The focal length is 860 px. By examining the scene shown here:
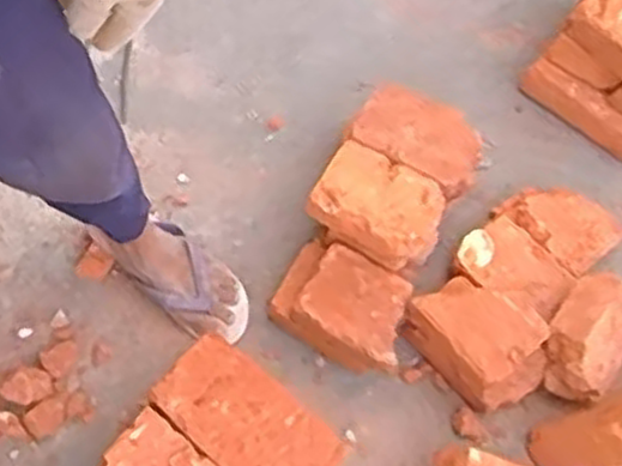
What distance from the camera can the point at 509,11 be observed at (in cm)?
142.0

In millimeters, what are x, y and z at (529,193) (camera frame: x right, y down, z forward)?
(281, -59, 1240)

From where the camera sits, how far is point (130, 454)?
0.921 m

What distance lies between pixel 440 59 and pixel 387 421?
22.75 inches

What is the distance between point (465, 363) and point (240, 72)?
54.2 cm

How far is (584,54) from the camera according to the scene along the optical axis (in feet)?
4.172

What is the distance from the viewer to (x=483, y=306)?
1090mm

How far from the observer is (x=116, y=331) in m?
1.130

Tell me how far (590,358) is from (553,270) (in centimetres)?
12.9

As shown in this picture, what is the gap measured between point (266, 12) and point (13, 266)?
1.910ft

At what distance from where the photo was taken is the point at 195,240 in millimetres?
1172

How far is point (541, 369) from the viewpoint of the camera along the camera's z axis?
3.703 feet

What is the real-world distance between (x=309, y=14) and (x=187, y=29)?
0.685 feet

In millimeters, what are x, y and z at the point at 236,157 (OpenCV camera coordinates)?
(-112, -111, 1265)

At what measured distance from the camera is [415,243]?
3.530ft

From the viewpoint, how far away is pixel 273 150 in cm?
127.1

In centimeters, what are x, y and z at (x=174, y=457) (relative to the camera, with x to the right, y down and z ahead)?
(-14.8, 23.3, 93.0)

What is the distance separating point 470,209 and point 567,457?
33.0 cm
